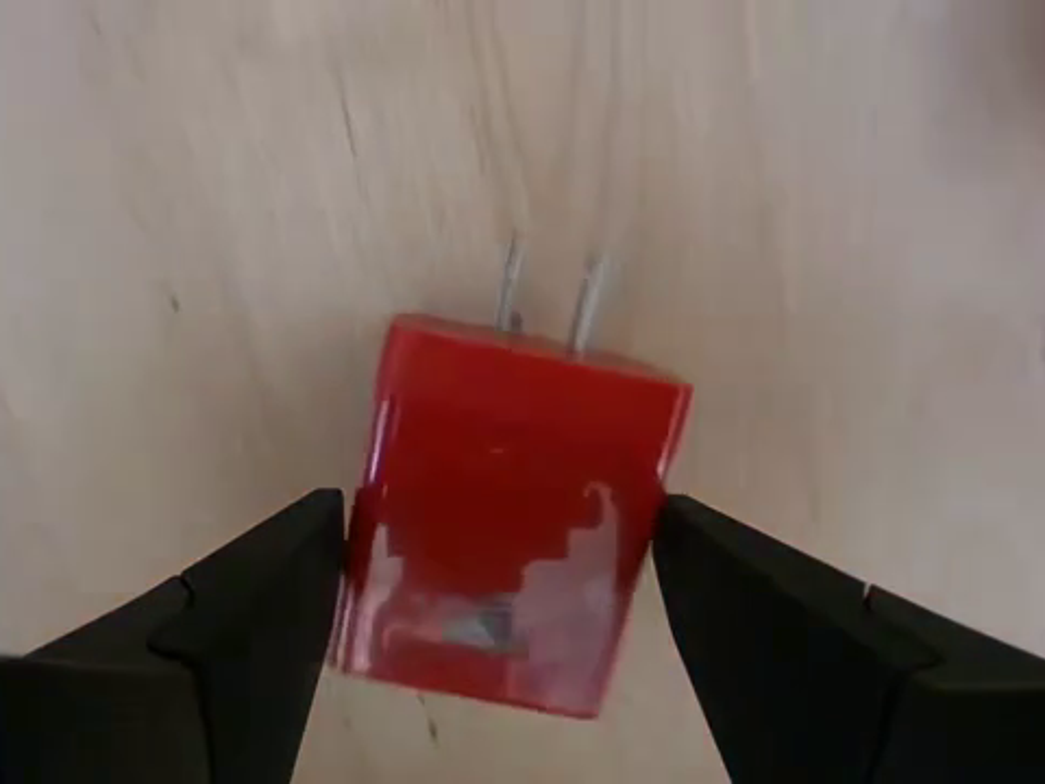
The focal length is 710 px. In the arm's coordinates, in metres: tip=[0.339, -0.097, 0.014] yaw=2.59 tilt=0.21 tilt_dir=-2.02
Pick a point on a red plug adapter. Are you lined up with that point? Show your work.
Red plug adapter: at (527, 425)
Spot straight below the gripper: (496, 521)
Error right in the image ≈ 0.004 m
Error up in the image ≈ 0.017 m
Image right, in the arm's axes = (cos(yaw), sin(yaw)) = (cos(2.59), sin(2.59)) = (-0.852, 0.524)
Image up, in the arm's axes = (-sin(yaw), cos(yaw)) = (-0.524, -0.852)
Move = error right × image right + error up × image up = 0.004 × (-0.852, 0.524) + 0.017 × (-0.524, -0.852) = (-0.012, -0.012) m
Target = tip + move = (0.339, -0.097) + (-0.012, -0.012) = (0.327, -0.109) m
Length of the move = √((-0.012)² + (-0.012)²) = 0.017 m
Lined up (within 0.02 m)? 0.017 < 0.02, so yes
